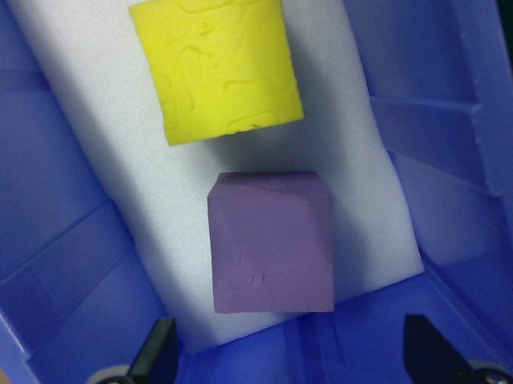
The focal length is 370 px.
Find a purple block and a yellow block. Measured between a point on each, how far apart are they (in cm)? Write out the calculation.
Purple block: at (271, 220), depth: about 16.6 cm
Yellow block: at (218, 54), depth: about 15.2 cm
Offset in the image plane: about 7.3 cm
Depth offset = 16.6 - 15.2 = 1.4 cm
Straight-line distance = sqrt(offset in the image plane^2 + depth offset^2) = sqrt(7.3^2 + 1.4^2) = 7.4 cm
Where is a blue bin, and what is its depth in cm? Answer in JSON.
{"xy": [81, 306], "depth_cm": 17.3}
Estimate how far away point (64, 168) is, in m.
0.199
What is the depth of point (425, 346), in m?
0.122
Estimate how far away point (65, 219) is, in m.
0.185
